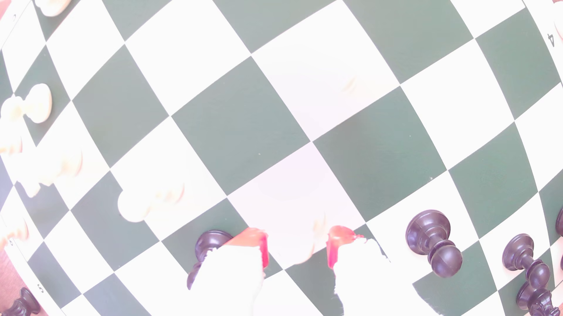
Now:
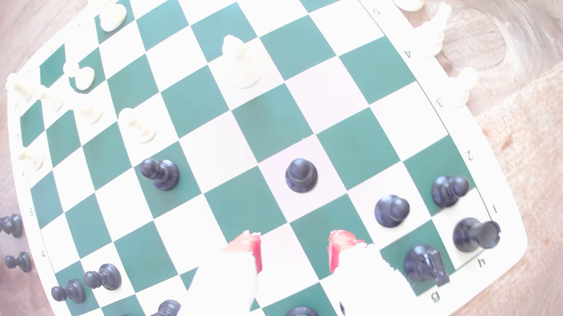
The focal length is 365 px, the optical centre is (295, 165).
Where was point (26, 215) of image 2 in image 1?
[38, 290]
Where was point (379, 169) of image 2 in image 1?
[517, 206]
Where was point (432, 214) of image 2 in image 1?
[551, 244]
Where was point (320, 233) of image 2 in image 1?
[445, 289]
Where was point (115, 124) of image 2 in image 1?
[113, 176]
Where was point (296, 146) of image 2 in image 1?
[424, 191]
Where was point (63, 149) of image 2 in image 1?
[50, 215]
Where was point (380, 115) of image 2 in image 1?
[525, 134]
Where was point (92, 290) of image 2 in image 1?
out of view
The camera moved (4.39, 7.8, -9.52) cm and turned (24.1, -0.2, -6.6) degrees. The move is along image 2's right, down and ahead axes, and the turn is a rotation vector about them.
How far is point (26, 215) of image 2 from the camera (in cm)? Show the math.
Same point in image 1: (38, 290)
Lens distortion: too large to triangulate
Depth ~ 20.9 cm
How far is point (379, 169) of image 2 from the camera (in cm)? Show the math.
Same point in image 1: (517, 206)
Lens distortion: too large to triangulate
Depth ~ 20.4 cm
